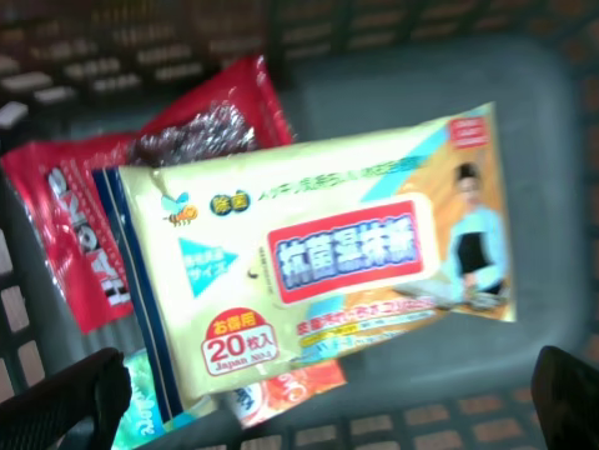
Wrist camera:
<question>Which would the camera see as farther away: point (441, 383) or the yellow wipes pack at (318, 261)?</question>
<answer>Point (441, 383).</answer>
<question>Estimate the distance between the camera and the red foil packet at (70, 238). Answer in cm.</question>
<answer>~24.9 centimeters.</answer>
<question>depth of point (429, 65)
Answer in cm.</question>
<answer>~24.9 centimeters.</answer>
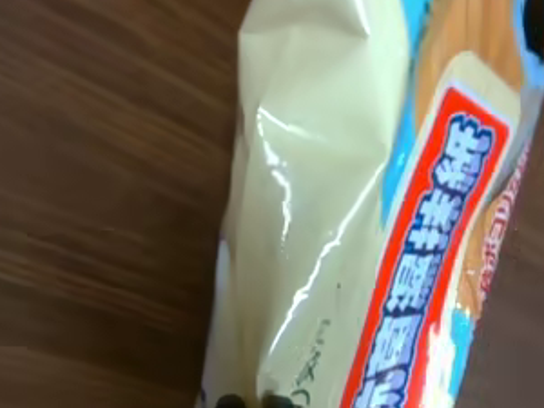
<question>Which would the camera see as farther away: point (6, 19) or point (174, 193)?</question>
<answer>Point (174, 193).</answer>
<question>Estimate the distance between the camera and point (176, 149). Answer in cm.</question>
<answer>~15.2 centimeters.</answer>
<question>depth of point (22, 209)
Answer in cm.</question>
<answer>~13.3 centimeters.</answer>
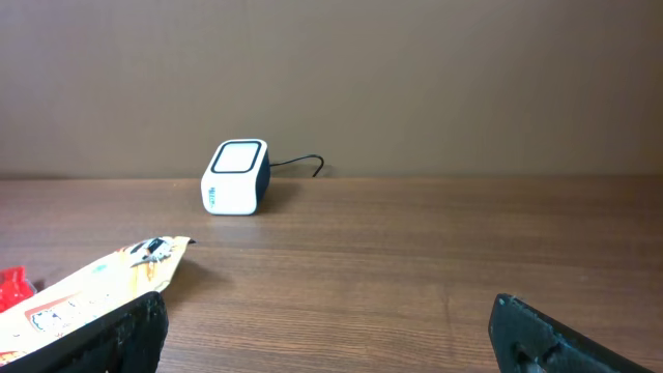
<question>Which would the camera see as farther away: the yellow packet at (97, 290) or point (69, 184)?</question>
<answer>Point (69, 184).</answer>
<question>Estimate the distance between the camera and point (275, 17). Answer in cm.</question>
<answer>~54.5 centimeters.</answer>
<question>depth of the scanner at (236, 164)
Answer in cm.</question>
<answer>~53.7 centimeters.</answer>
